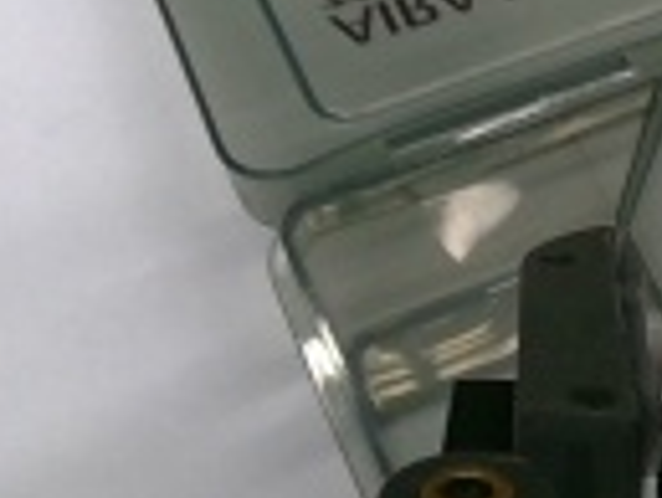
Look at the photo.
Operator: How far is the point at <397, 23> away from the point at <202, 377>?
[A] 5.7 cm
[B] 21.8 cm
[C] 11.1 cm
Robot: A
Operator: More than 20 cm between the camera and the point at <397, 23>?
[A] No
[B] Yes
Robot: A
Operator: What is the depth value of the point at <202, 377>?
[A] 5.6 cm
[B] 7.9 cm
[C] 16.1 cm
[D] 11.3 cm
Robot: C
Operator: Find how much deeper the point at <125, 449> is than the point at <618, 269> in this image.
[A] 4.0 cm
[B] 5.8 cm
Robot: B
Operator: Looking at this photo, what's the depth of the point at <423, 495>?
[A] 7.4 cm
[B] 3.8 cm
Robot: A
